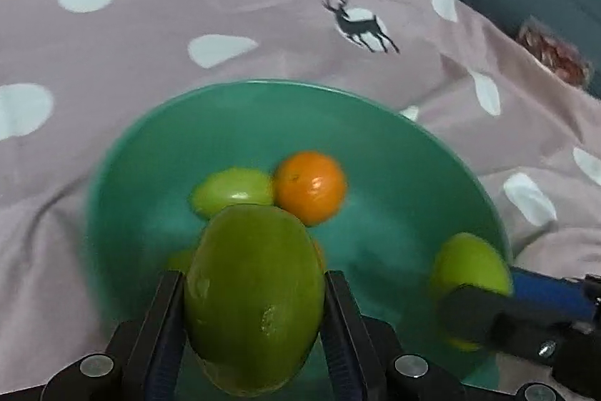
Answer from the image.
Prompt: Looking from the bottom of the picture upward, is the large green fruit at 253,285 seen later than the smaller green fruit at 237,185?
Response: no

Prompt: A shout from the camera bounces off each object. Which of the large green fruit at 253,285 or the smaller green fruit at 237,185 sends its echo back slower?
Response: the smaller green fruit

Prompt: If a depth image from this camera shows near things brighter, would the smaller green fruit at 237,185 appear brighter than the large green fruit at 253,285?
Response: no

